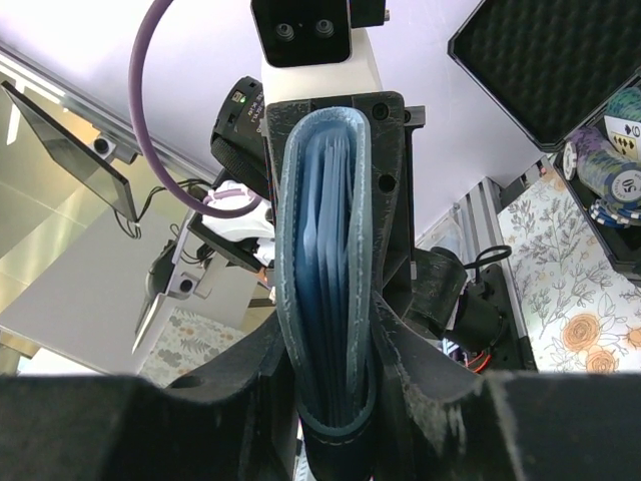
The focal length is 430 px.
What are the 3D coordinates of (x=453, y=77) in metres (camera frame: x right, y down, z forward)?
(0.196, -0.240, 0.633)

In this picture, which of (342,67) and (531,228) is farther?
(531,228)

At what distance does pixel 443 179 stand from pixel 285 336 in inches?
27.18

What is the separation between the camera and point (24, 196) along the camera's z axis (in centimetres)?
302.7

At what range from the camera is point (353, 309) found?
3.88 inches

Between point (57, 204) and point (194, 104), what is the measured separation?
2.799 meters

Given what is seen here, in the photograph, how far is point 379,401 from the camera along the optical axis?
9.3 centimetres

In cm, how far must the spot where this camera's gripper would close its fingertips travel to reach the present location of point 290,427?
5.3

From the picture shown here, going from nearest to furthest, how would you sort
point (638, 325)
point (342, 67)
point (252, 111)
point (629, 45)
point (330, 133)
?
point (330, 133), point (342, 67), point (252, 111), point (638, 325), point (629, 45)

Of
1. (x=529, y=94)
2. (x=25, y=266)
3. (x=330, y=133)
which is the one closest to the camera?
(x=330, y=133)

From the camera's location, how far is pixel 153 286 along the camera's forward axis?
2.268 feet

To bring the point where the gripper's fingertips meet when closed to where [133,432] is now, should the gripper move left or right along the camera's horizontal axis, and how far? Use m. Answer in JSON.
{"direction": "left", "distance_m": 0.019}

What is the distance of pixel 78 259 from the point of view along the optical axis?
2.256m

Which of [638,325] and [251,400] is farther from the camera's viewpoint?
[638,325]

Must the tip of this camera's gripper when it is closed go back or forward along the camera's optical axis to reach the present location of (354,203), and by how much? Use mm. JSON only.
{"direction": "back", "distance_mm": 42}

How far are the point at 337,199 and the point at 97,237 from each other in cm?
255.9

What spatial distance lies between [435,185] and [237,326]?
197.4cm

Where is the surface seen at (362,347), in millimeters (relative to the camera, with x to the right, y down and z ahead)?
(10, 25, 99)

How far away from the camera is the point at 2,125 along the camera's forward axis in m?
2.665

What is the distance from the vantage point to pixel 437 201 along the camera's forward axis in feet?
2.529

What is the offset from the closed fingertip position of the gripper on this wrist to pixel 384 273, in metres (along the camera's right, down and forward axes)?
(0.024, -0.005, 0.044)

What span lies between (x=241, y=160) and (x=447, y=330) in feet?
0.965

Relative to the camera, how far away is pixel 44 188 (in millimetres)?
2959

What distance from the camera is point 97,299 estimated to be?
2167 mm

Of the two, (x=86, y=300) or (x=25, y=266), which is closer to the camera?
(x=86, y=300)

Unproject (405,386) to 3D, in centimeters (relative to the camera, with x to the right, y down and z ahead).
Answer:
(1.4, 2.3, 6.9)

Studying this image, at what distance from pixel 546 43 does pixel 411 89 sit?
20.1cm
